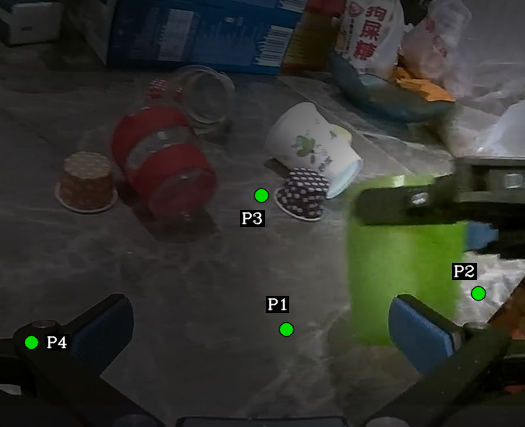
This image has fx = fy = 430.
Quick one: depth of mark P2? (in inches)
15.0 in
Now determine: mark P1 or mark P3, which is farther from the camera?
Mark P3
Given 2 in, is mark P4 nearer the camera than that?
No
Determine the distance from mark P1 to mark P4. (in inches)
8.3 in
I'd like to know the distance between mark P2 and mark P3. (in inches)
9.3 in
